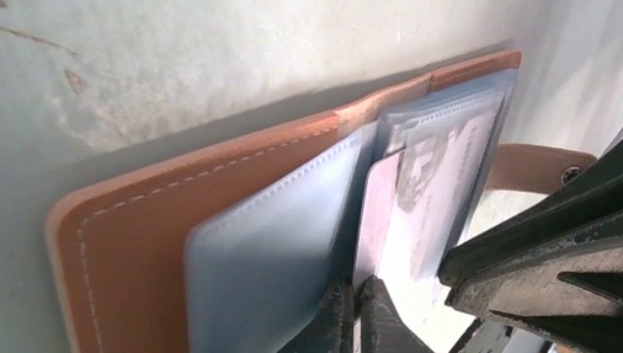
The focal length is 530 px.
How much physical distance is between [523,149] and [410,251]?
82mm

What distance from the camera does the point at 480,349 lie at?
371mm

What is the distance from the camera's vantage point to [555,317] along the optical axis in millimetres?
178

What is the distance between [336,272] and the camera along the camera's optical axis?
137mm

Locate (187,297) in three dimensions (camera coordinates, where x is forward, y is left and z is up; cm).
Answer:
(9.8, 2.2, -2.2)

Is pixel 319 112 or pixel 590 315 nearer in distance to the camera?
pixel 319 112

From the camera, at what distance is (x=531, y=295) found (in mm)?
172

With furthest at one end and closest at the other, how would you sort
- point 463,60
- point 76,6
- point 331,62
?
point 463,60 → point 331,62 → point 76,6

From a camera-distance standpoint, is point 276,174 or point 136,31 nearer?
point 136,31

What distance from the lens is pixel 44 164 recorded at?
7.4cm

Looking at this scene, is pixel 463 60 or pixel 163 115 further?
pixel 463 60

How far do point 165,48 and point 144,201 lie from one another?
0.023 m

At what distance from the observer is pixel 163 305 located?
95 millimetres

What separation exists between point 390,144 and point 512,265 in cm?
7.0

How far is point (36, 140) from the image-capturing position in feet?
0.236

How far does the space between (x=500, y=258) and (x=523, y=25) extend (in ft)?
0.269

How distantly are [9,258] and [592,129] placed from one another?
386mm

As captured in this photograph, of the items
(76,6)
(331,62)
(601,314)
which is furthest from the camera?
(601,314)

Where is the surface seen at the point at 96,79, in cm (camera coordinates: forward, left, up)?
(7.5, 2.8, 1.3)

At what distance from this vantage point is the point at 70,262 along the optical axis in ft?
0.258

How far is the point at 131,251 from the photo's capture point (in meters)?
0.085

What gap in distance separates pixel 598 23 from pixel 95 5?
0.260 metres

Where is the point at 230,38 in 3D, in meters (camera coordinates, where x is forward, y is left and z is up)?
(0.089, 0.013, 0.022)
